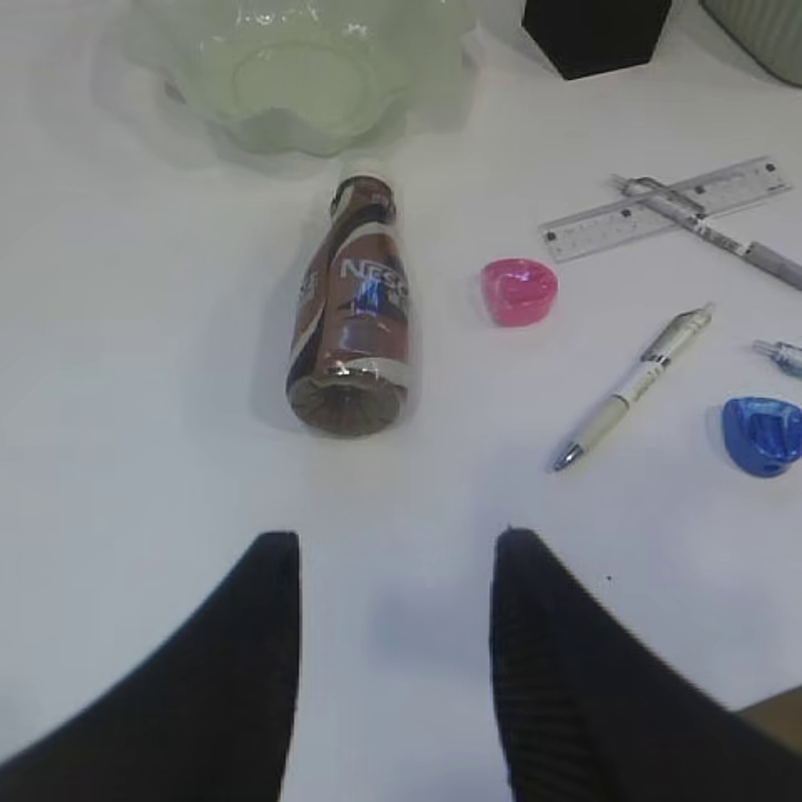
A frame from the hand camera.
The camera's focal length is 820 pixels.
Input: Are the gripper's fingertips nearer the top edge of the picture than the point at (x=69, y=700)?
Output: yes
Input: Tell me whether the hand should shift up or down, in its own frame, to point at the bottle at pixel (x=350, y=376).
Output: down
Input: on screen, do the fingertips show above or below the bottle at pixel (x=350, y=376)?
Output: below
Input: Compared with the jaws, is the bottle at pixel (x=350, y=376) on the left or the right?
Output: left
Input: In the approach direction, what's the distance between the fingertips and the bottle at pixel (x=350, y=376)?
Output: 25 cm
